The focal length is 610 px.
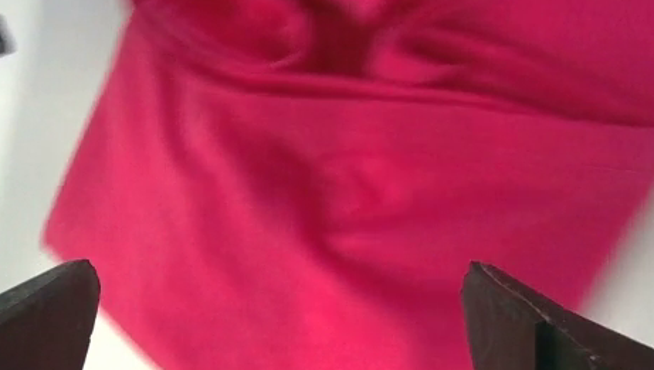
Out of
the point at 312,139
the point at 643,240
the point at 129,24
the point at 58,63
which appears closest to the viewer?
the point at 643,240

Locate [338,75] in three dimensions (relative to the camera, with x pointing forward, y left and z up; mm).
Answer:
(221, -4, 39)

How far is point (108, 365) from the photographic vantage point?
1.031 ft

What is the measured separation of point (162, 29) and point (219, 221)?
90 mm

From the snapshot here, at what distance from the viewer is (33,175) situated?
1.107 ft

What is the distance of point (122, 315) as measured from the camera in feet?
0.97

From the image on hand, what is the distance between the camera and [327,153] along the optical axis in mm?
232

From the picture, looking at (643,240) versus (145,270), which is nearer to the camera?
(643,240)

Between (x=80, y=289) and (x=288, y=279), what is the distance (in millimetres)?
118

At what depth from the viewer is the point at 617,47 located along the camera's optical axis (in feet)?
0.64

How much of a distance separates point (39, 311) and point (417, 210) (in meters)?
0.13

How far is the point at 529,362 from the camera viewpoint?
103mm

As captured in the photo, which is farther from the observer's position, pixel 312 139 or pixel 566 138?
pixel 312 139

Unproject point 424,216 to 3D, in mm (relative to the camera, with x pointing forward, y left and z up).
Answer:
(214, -34, -11)

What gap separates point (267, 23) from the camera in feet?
0.77

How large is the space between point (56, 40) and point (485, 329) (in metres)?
0.29

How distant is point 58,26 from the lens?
0.32m

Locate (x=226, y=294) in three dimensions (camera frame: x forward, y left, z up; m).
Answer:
(0.265, 0.045, -0.048)

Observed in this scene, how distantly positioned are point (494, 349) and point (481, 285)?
14 mm

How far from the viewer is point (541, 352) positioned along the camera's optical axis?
0.324 feet

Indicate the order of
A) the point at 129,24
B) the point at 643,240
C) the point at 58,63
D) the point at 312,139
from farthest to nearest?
1. the point at 58,63
2. the point at 129,24
3. the point at 312,139
4. the point at 643,240

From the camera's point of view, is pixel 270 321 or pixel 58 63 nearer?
pixel 270 321

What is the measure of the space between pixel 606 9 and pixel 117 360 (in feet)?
0.89
